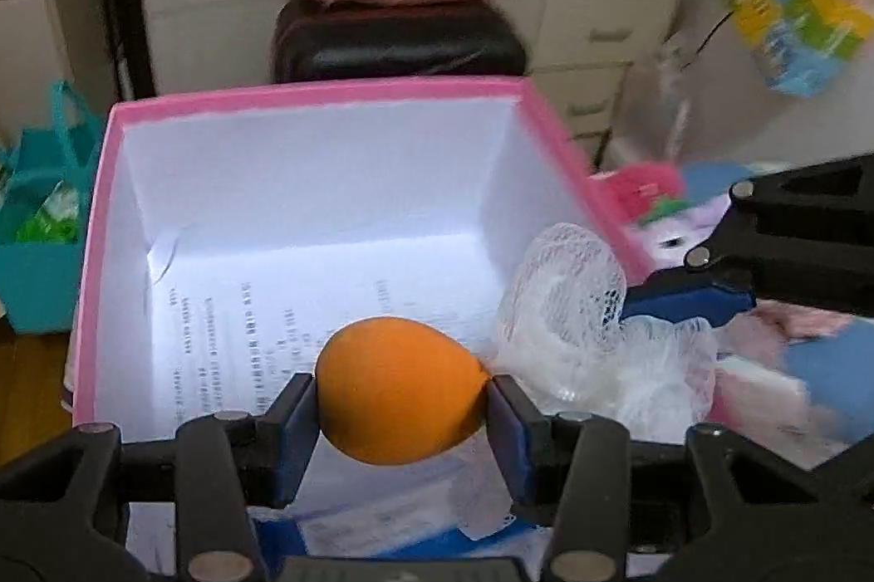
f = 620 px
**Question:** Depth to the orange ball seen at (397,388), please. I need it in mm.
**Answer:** Roughly 142 millimeters

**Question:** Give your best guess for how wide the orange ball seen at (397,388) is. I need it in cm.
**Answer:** Roughly 4 centimeters

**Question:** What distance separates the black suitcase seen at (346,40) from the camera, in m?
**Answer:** Roughly 0.78 meters

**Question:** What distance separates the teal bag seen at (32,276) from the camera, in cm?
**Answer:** Roughly 73 centimeters

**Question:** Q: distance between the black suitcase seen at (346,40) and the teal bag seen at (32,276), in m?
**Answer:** Roughly 0.53 meters

